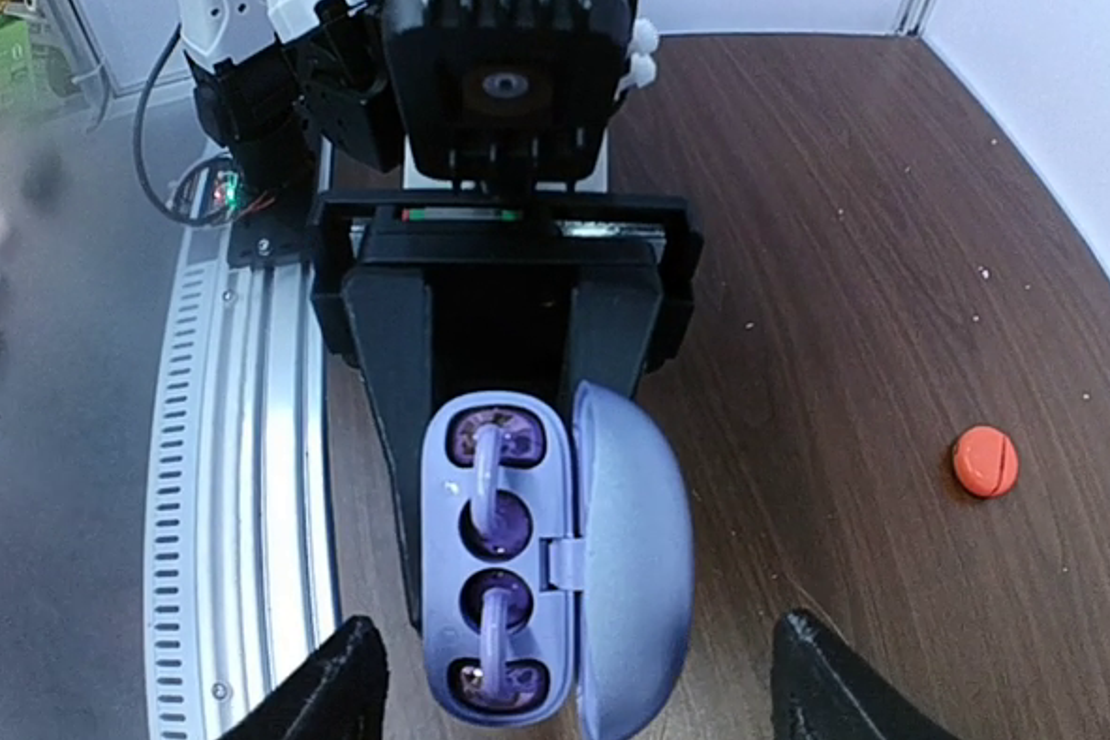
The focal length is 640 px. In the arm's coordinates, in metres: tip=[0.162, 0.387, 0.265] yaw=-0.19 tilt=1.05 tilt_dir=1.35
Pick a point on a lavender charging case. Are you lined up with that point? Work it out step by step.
Lavender charging case: pixel (603, 568)
Going straight down, the gripper lands at: (579, 652)
Offset right in the picture ≈ 0.004 m
Offset up in the picture ≈ 0.012 m
Picture right, in the arm's axes = (cos(yaw), sin(yaw)) = (cos(-0.19), sin(-0.19)) = (0.982, -0.189)
Picture up, in the arm's axes = (-sin(yaw), cos(yaw)) = (0.189, 0.982)
Move = offset right × picture right + offset up × picture up = 0.004 × (0.982, -0.189) + 0.012 × (0.189, 0.982) = (0.006, 0.011) m
New position = tip + move = (0.162, 0.387) + (0.006, 0.011) = (0.168, 0.398) m
Distance to move = √(0.006² + 0.011²) = 0.013 m
Lined up (within 0.02 m)? 0.013 < 0.02, so yes
